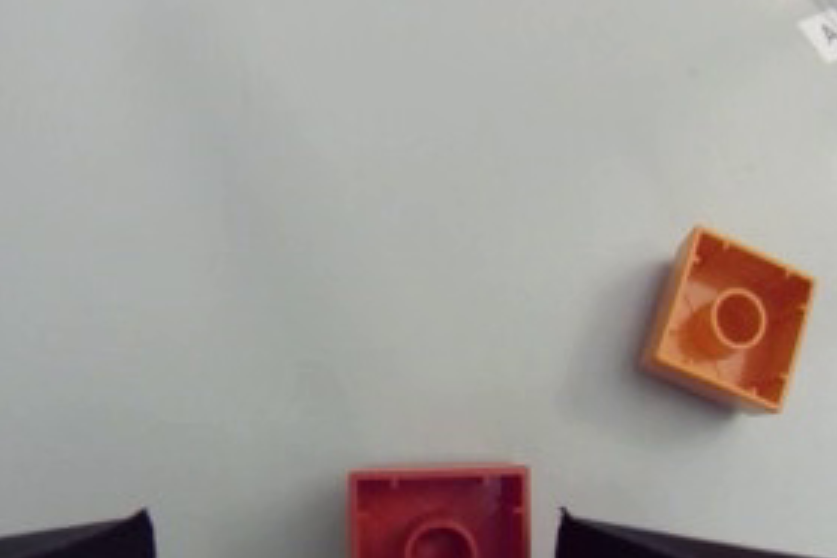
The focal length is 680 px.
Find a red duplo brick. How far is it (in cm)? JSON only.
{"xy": [436, 517], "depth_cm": 11.7}
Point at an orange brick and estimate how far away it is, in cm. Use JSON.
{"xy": [730, 316], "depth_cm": 13.1}
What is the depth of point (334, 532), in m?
0.163
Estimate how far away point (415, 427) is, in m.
0.161
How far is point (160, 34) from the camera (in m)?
0.192
